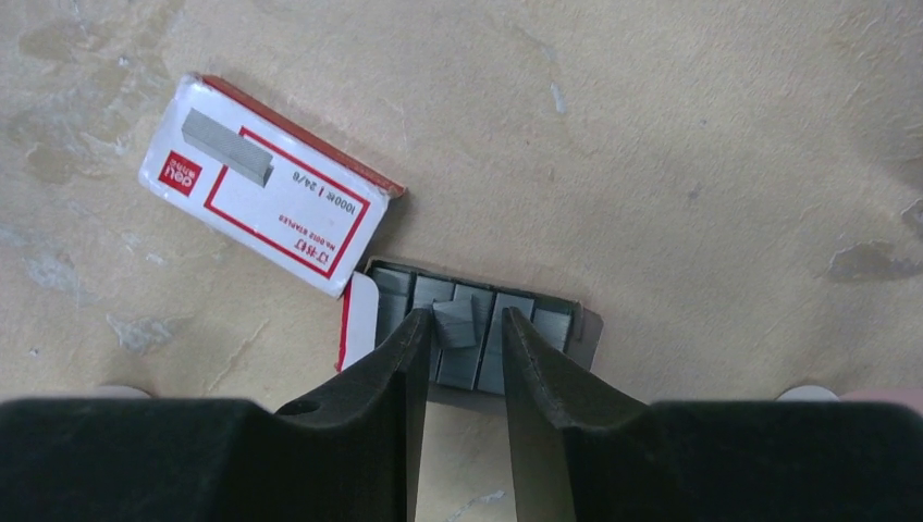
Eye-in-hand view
Query: Tell me how long the red-and-white box near 266,201 is, end to end.
Result: 2.7 in
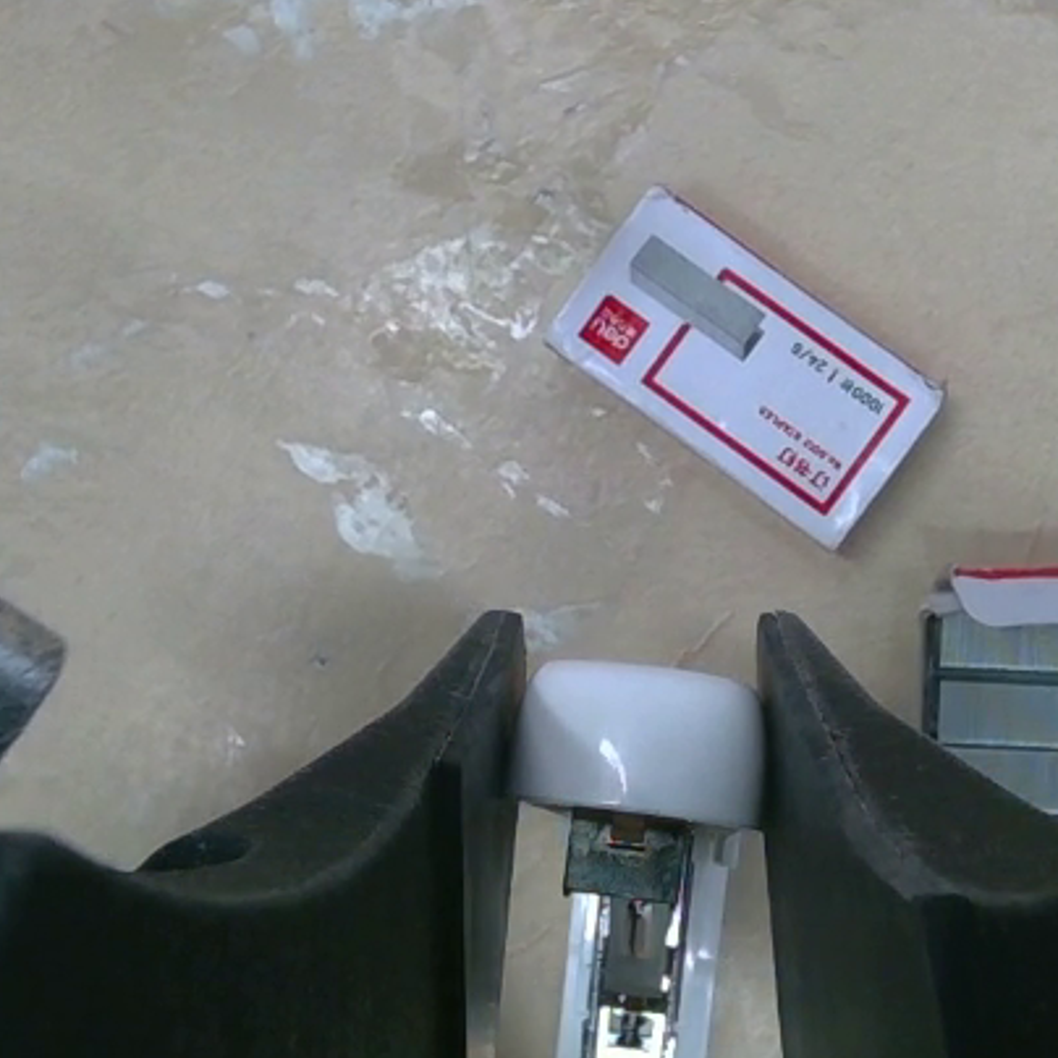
Query: Tell me how long the red-and-white staple box near 747,362 is, end to end.
Result: 2.7 in
